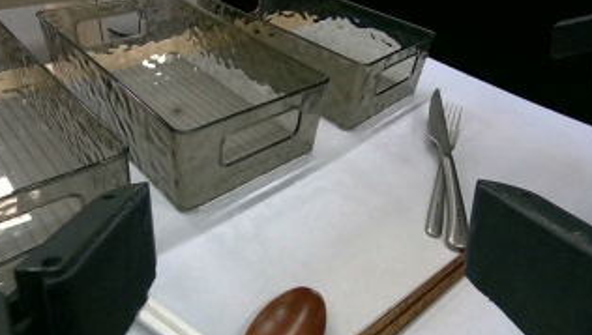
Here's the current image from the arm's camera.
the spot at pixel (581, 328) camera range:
68mm
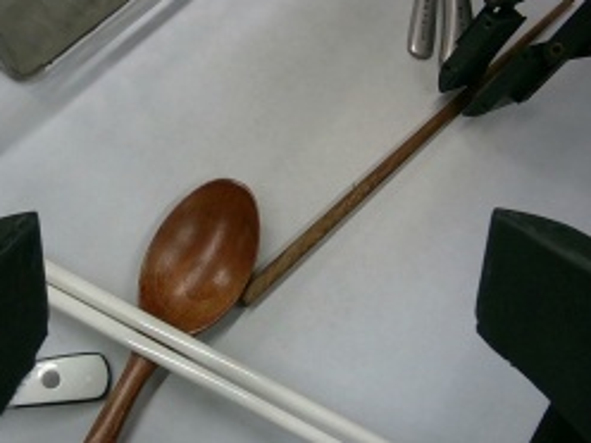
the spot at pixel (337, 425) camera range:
193mm
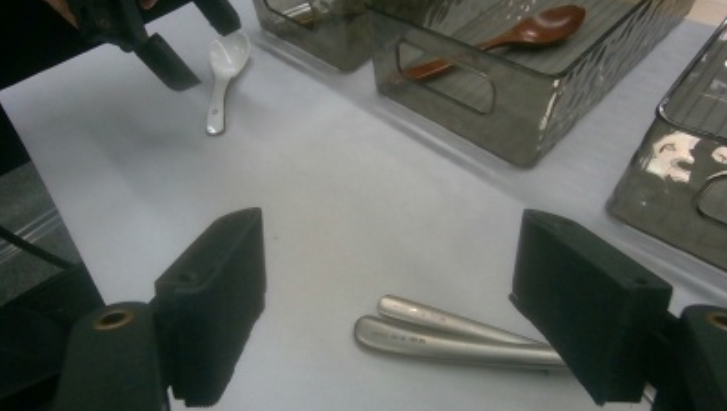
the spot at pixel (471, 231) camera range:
251mm
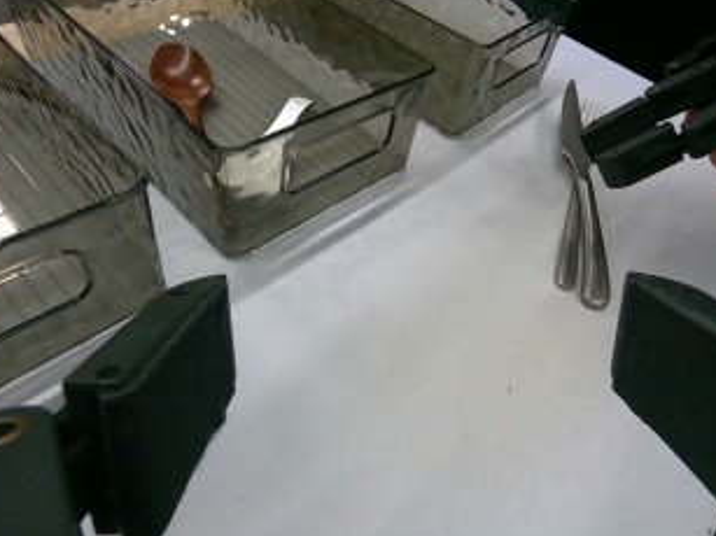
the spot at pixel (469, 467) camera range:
228mm
